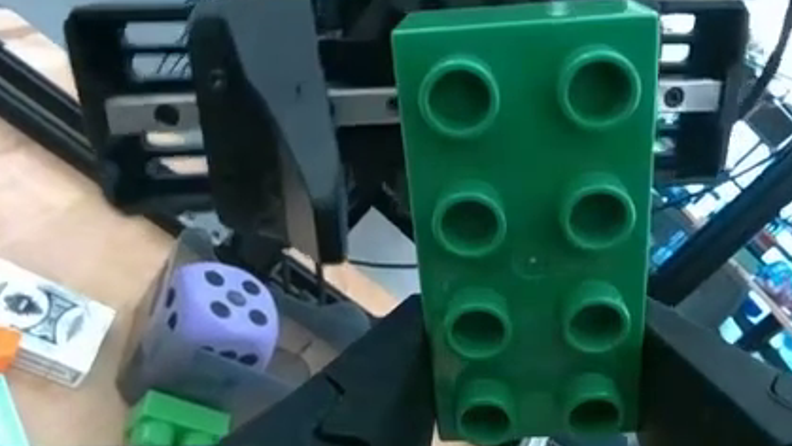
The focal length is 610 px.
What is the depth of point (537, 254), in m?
0.08
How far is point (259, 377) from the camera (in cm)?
46.6
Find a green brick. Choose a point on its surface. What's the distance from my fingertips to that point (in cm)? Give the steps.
Where the fingertips would meet: at (522, 315), depth ~ 11.0 cm
Green brick: at (530, 216), depth ~ 8.2 cm
Forward = object depth - fingertip depth = 8.2 - 11.0 = -2.8 cm
Right of the fingertips ~ -0.2 cm
Down from the fingertips ~ -1.8 cm
Straight-line distance = sqrt(forward**2 + right**2 + down**2) = sqrt((-2.8)**2 + (-0.2)**2 + (-1.8)**2) = 3.3 cm
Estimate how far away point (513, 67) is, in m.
0.07
